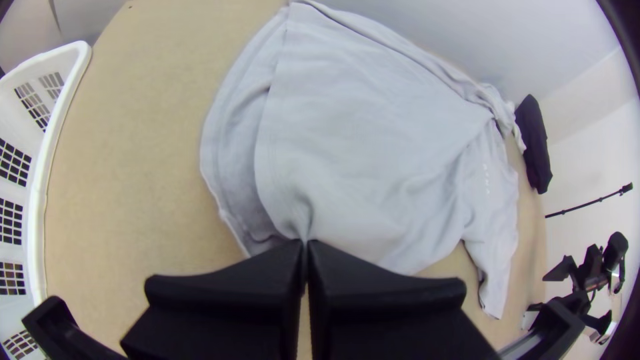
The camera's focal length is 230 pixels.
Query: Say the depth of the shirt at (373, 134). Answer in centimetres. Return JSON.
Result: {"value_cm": 25.7}
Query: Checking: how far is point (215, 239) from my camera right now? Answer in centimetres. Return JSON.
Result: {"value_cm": 18.4}
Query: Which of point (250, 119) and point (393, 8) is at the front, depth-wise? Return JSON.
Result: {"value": "point (250, 119)"}
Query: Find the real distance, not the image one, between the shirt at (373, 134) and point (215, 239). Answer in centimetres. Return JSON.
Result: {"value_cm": 20.4}
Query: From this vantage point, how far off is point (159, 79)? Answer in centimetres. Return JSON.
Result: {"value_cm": 20.2}
